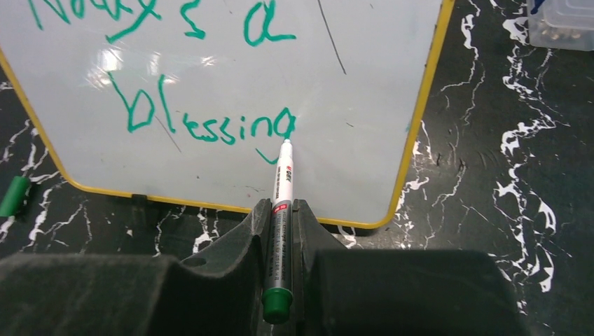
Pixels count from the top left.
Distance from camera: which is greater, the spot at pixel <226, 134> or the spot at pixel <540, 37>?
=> The spot at pixel <540, 37>.
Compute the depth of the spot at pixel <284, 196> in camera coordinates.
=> Around 146mm.
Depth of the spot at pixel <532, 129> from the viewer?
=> Around 298mm.
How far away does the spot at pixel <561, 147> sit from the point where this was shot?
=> Around 289mm.
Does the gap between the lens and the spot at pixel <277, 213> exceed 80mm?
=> Yes.
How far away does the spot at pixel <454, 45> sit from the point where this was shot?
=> Around 342mm.
